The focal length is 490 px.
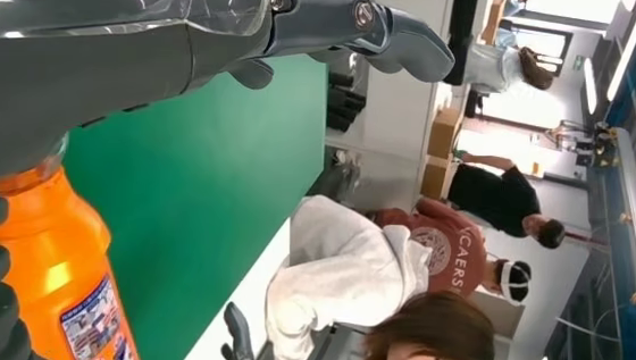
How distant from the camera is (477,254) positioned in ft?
7.341

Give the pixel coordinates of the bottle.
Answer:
(66, 283)

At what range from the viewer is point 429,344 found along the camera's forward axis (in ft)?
3.237

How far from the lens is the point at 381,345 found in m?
1.032

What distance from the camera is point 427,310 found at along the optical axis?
1.023m
